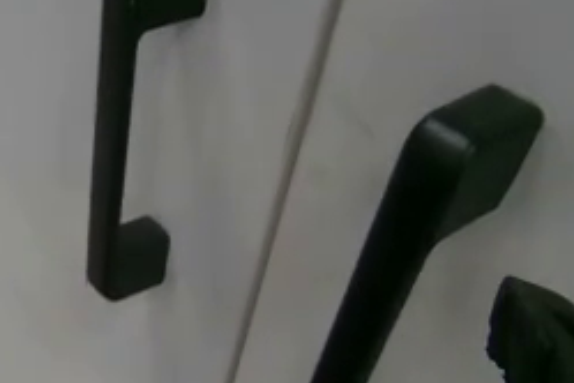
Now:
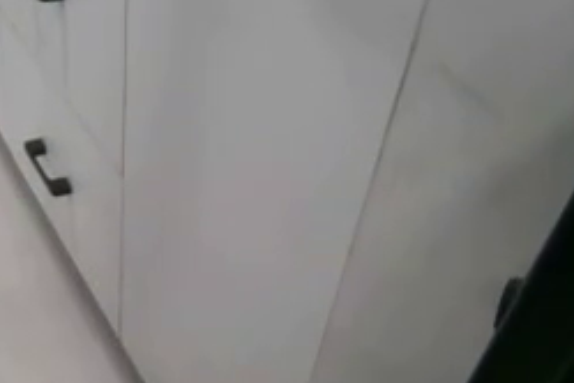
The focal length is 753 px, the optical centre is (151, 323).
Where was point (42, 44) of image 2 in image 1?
out of view
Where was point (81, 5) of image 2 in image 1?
out of view
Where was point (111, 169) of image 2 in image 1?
out of view
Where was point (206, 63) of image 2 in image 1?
out of view
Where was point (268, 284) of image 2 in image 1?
out of view
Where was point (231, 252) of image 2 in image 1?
out of view
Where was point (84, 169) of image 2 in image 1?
out of view
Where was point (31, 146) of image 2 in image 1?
out of view
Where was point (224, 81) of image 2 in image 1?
out of view
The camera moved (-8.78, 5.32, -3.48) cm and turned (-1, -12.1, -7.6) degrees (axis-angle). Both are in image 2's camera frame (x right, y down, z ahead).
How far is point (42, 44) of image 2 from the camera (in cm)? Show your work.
Same point in image 1: out of view, so can't triangulate
Depth: about 77.5 cm
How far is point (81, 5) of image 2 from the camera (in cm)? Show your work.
Same point in image 1: out of view, so can't triangulate
Depth: about 64.0 cm
